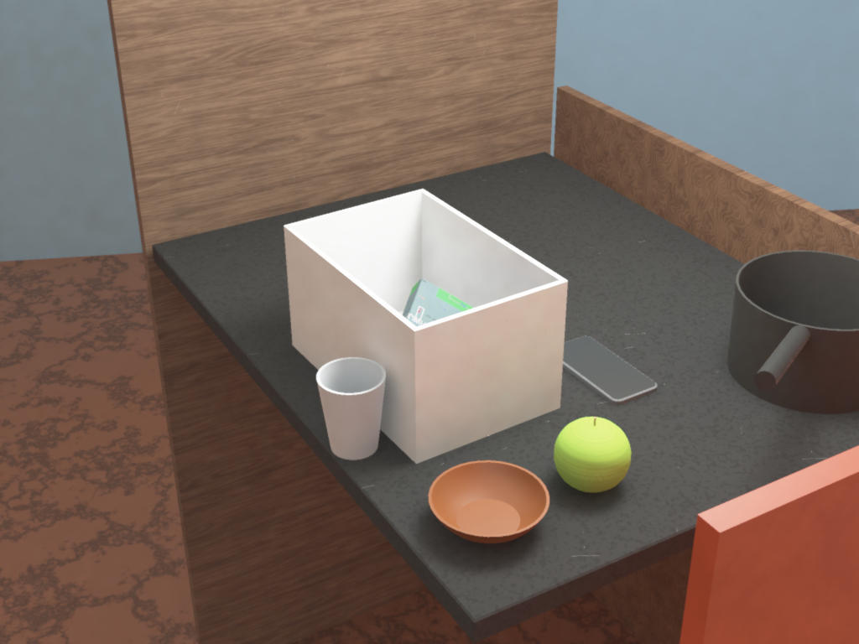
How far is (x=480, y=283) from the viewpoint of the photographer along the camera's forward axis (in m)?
1.464

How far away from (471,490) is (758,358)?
1.302 feet

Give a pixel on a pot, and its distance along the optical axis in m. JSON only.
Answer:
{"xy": [806, 301], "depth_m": 1.527}

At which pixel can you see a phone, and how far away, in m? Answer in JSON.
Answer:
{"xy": [605, 371], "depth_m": 1.452}

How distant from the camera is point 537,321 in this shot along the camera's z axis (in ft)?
4.315

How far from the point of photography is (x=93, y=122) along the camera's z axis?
11.590 feet

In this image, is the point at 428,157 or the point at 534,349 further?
the point at 428,157

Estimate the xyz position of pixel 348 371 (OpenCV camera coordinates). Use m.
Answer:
(-0.090, 0.056, 1.325)

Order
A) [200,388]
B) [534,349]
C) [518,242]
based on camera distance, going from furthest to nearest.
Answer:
[200,388]
[518,242]
[534,349]

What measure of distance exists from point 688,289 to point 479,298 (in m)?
0.344

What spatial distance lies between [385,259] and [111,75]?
2.211 meters

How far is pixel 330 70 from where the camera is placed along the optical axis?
180.3 centimetres

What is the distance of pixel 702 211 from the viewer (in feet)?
5.961

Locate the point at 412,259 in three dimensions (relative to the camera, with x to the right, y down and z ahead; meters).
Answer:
(-0.023, -0.083, 1.566)

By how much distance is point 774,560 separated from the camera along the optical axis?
2.512 ft

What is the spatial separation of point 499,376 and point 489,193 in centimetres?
67.3

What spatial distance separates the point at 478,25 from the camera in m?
1.903

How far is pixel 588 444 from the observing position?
1221 mm

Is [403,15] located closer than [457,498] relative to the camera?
No
